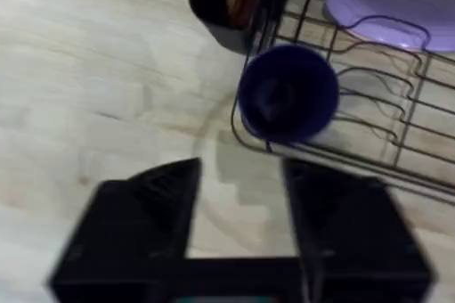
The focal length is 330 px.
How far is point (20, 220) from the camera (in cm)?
39.5
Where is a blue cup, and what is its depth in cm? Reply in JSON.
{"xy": [288, 89], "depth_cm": 37.4}
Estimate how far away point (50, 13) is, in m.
0.38
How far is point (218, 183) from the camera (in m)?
0.39
